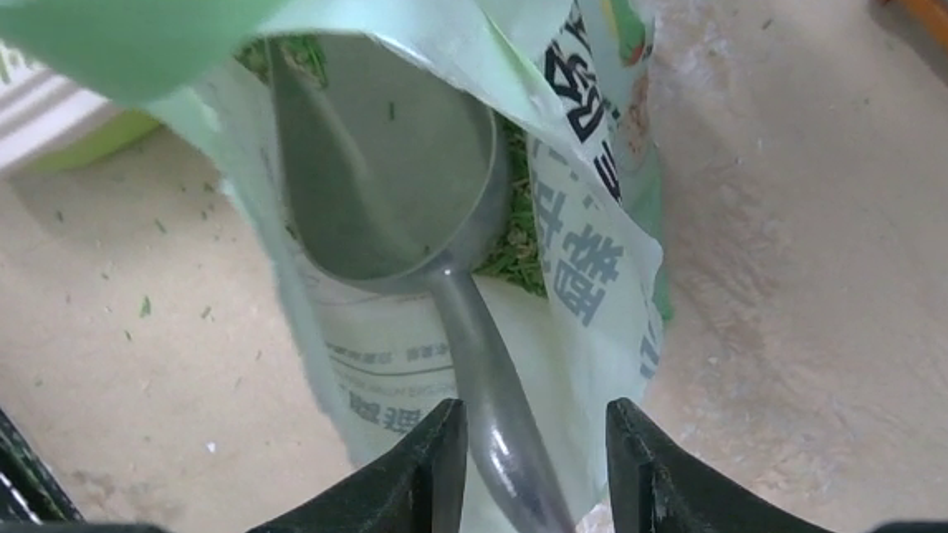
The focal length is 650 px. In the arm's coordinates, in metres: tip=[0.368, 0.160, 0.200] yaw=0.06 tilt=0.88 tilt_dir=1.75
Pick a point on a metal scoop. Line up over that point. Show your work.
Metal scoop: pixel (394, 158)
Spot straight below the gripper: (593, 363)
Offset right in the picture ≈ -0.065 m
Offset up in the picture ≈ 0.081 m
Picture right, in the arm's axes = (cos(yaw), sin(yaw)) = (cos(0.06), sin(0.06)) = (0.998, 0.060)
Picture up, in the arm's axes = (-sin(yaw), cos(yaw)) = (-0.060, 0.998)
Move = offset right × picture right + offset up × picture up = -0.065 × (0.998, 0.060) + 0.081 × (-0.060, 0.998) = (-0.070, 0.077) m
Target = tip + move = (0.368, 0.160) + (-0.070, 0.077) = (0.298, 0.237) m
Length of the move = √((-0.070)² + 0.077²) = 0.104 m
Lined up before the move (within 0.02 m)? 0.104 ≥ 0.02, so no
